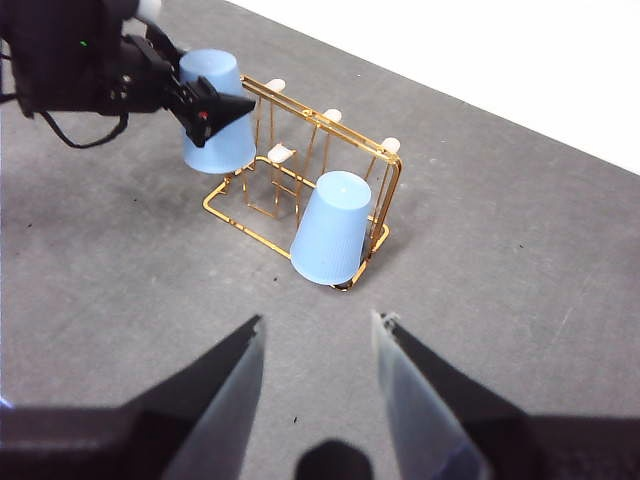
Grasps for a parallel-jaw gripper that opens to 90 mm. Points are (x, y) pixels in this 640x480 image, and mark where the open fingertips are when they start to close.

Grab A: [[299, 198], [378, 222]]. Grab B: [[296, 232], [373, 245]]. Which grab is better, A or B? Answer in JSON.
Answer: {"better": "A", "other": "slips"}

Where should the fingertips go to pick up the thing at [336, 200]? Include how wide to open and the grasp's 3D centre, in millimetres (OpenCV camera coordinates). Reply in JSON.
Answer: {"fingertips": [[295, 208], [376, 227]], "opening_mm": 84, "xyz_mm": [9, -21, 454]}

